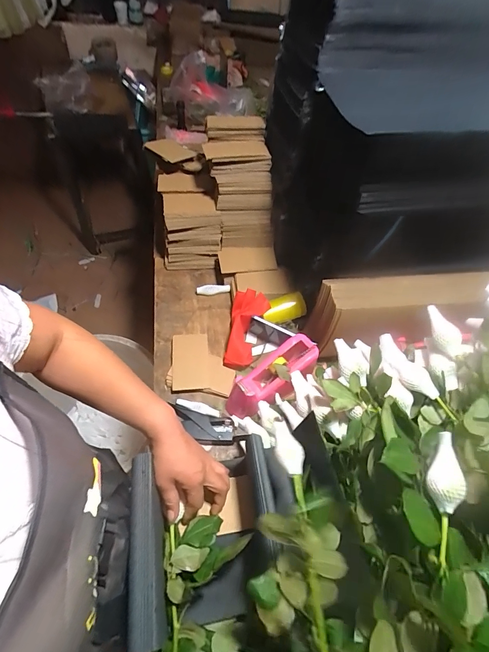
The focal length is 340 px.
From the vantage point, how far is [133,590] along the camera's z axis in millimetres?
400

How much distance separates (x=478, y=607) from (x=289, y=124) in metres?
0.829

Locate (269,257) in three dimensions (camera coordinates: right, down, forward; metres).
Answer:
(0.067, -0.183, 0.909)

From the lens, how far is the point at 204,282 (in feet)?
3.068

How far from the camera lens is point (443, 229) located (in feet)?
2.028

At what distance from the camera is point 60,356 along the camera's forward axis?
0.442 meters

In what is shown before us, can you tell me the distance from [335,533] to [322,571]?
0.135 ft

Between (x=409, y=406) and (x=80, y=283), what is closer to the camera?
(x=409, y=406)

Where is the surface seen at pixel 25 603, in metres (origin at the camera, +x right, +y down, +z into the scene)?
(-0.132, 0.167, 0.204)

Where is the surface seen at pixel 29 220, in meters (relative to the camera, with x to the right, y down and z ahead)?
(-1.382, -0.678, 2.184)

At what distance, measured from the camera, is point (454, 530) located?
1.210 feet

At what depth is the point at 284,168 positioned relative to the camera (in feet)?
2.593

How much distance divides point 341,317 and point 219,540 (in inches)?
16.87

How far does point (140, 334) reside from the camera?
1.969 m

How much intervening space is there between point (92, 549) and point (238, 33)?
2643 mm

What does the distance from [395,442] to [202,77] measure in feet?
5.515

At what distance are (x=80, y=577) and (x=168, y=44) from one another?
2.728 metres

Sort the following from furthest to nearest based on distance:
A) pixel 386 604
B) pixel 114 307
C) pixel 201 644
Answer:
pixel 114 307 → pixel 201 644 → pixel 386 604

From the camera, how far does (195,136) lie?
1.164m

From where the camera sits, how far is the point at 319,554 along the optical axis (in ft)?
1.264

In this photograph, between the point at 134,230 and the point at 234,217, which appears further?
the point at 134,230

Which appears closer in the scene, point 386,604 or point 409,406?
point 386,604

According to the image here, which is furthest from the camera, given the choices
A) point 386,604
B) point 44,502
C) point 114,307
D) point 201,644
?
point 114,307
